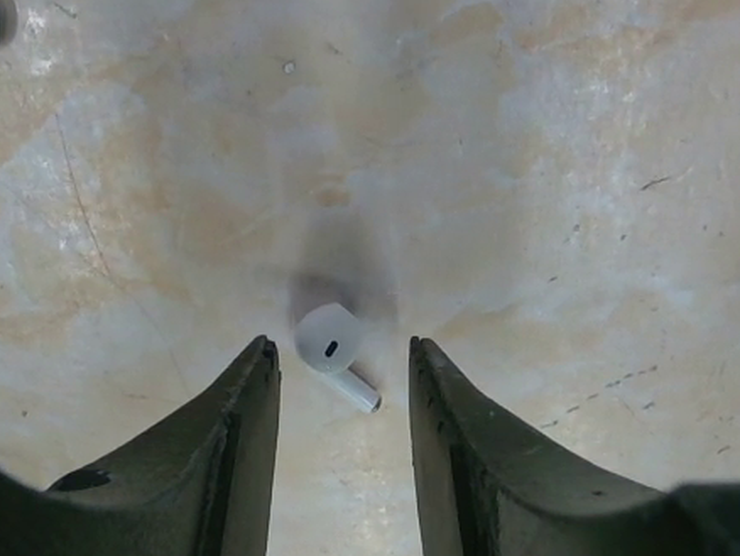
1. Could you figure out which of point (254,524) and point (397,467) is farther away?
point (397,467)
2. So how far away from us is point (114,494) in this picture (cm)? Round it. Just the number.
7
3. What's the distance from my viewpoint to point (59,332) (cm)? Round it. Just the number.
16
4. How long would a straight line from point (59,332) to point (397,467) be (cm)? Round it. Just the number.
10
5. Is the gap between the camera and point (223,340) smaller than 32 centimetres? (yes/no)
Yes
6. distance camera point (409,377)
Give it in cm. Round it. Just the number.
15
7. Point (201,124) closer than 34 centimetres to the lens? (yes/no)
Yes
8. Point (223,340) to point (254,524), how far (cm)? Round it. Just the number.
6
